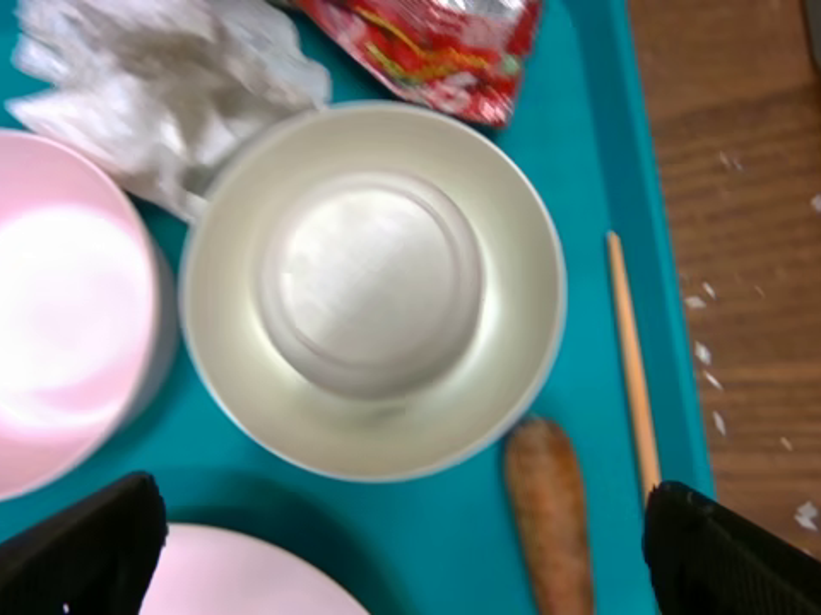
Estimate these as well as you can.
> In the picture, is moving to the sausage from the centre a move towards or away from the left edge?
Away from.
> If a right-to-left scan line sweeps across the photo, does it pass the gripper before or after the sausage?
After.
> If you index the photo as a matrix with rows counted from the top, does the red wrapper sit in a later row than the sausage?
No.
